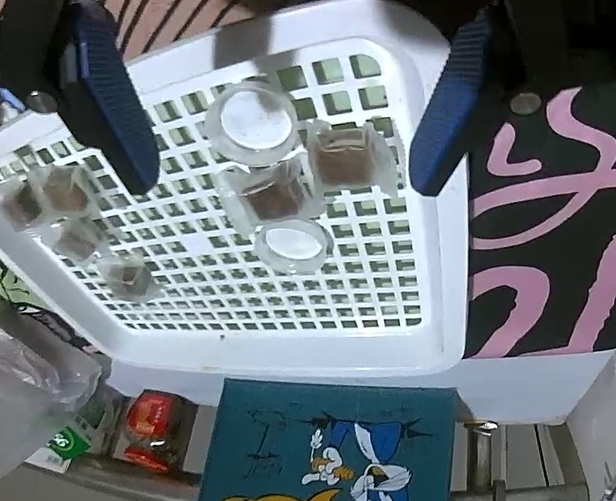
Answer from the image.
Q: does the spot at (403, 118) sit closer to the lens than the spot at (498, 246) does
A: yes
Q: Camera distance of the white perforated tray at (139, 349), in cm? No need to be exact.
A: Roughly 38 cm.
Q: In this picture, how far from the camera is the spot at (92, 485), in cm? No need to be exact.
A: I'd estimate 55 cm.
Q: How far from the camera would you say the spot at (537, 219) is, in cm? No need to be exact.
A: 23 cm.
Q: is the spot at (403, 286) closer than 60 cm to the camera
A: yes
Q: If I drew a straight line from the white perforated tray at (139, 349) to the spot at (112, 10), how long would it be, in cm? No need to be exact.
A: My estimate is 31 cm.
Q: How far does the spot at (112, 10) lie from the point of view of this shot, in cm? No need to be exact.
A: Depth: 17 cm.
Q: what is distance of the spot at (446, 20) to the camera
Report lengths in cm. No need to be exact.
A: 16 cm, roughly.
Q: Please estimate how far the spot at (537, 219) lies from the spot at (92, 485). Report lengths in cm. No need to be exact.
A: Around 70 cm.
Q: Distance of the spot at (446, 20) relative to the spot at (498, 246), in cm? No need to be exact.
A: Straight line: 14 cm.
